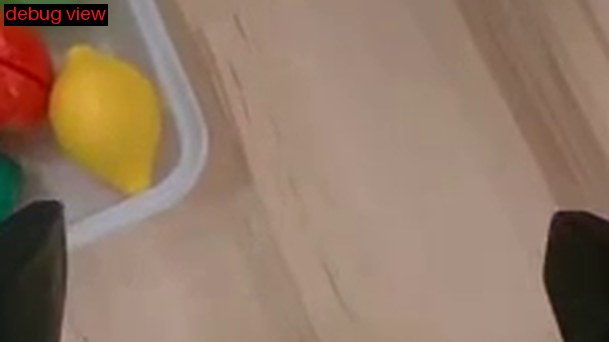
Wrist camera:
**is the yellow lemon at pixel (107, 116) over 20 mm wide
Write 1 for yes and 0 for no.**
1

